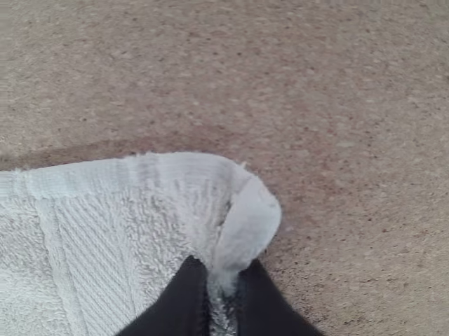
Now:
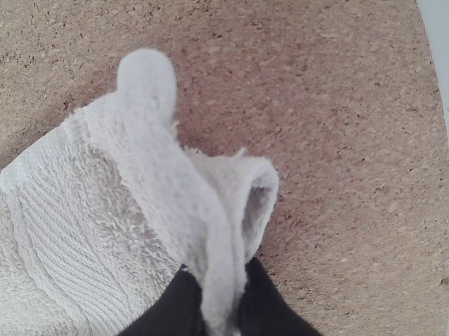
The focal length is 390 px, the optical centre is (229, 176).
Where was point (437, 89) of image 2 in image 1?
out of view
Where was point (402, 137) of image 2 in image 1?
out of view
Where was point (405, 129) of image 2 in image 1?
out of view
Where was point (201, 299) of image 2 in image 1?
on the gripper
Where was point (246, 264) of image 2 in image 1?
on the gripper
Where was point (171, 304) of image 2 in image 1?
on the gripper
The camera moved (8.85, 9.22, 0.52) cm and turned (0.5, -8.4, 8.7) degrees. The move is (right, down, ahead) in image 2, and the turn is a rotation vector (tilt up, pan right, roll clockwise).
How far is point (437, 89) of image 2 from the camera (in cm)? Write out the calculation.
Match in image 1: out of view, so can't triangulate
Depth by eye ≈ 8.9 cm
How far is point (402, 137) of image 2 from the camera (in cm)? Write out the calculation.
Match in image 1: out of view, so can't triangulate
Depth by eye ≈ 9.2 cm
